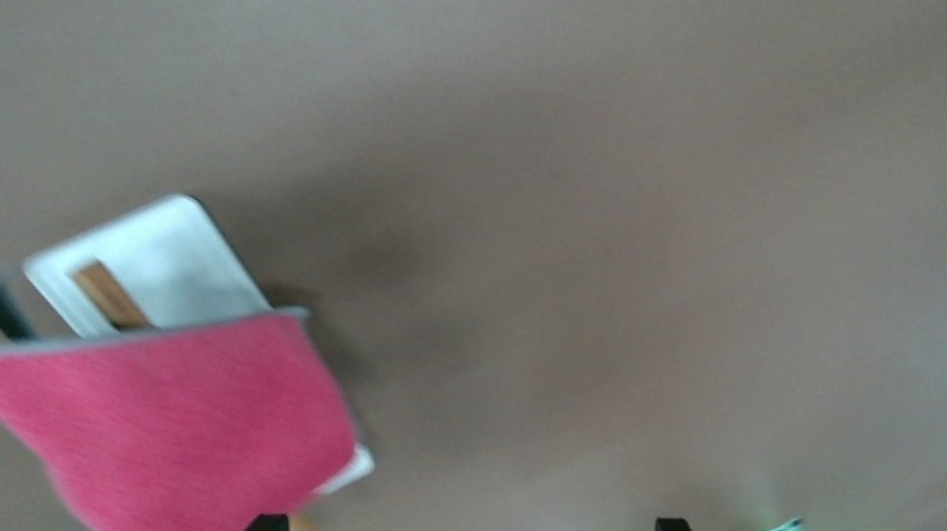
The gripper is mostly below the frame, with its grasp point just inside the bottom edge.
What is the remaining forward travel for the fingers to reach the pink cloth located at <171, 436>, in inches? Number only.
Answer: 5.1
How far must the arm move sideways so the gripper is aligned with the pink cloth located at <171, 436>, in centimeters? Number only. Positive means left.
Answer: 15.5
